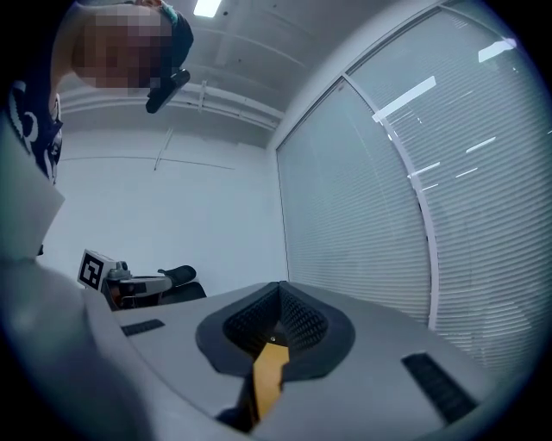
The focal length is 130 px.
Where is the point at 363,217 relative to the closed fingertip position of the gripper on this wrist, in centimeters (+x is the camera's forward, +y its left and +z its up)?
(52.6, -47.1, 6.3)

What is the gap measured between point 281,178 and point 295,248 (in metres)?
0.754

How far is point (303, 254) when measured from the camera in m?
1.053

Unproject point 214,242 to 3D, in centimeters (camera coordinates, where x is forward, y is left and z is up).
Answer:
(115.0, 59.9, -21.9)

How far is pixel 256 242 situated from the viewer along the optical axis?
52.97 inches

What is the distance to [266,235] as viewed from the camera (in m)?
1.417

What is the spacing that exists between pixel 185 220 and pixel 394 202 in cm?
152.3

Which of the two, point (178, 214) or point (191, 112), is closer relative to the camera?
point (178, 214)

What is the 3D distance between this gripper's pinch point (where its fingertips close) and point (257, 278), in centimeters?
128.2

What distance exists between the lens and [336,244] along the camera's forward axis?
77.9 cm

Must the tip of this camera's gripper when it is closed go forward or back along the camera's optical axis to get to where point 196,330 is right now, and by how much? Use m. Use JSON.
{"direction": "back", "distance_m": 0.064}

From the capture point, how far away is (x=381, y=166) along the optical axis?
536 mm

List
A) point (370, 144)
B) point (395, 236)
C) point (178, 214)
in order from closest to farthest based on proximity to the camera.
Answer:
point (395, 236) < point (370, 144) < point (178, 214)

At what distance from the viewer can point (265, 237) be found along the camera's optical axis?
4.614ft

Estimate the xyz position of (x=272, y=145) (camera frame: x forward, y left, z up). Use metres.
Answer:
(1.573, 0.075, 0.975)

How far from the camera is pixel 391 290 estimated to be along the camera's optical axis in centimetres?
46.2

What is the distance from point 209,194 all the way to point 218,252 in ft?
1.960

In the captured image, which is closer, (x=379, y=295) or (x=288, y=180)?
(x=379, y=295)

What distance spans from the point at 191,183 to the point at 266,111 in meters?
1.175

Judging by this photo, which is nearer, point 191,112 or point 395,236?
point 395,236

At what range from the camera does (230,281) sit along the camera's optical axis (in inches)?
44.39

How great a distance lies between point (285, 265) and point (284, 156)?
1.146m

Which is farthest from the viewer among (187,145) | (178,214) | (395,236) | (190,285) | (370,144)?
(187,145)

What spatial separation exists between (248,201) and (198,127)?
4.049ft

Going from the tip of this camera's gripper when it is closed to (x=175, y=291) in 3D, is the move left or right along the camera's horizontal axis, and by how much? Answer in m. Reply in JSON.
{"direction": "left", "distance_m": 0.765}

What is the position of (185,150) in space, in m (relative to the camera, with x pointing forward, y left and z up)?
(1.201, 1.047, 0.788)

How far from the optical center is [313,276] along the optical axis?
932 millimetres
